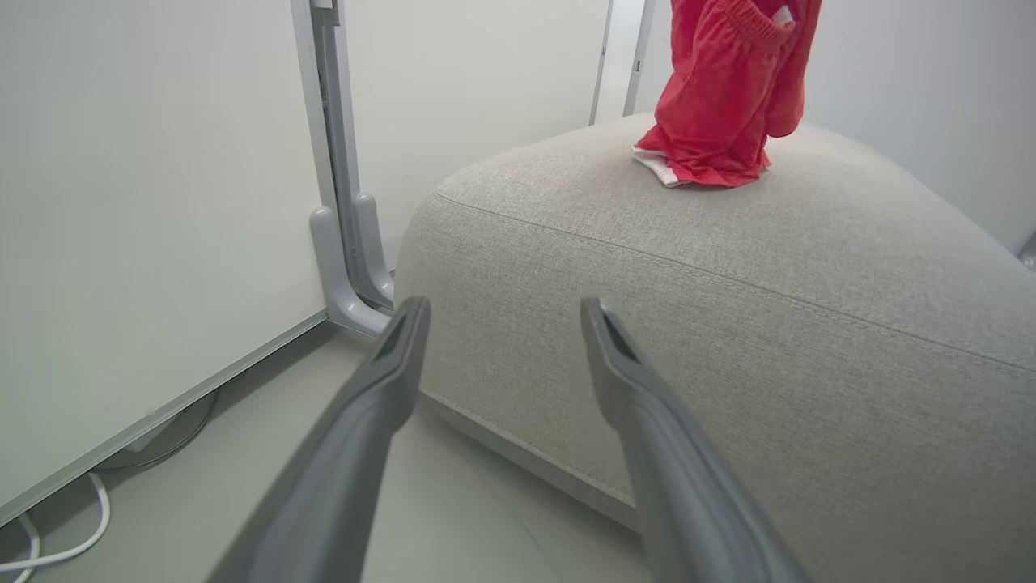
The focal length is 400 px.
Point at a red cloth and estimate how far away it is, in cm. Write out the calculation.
Pixel: (732, 95)
Edge pixels: (671, 77), (803, 99)
Apparent span = √((803 - 671)² + (99 - 77)²) = 134 px
Real span ≈ 10.3 cm
Depth = focal length · real span / apparent span = 400 · 10.3 / 134 = 30.7 cm
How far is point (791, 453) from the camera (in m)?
0.250
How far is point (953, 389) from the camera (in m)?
0.207
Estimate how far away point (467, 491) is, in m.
0.465
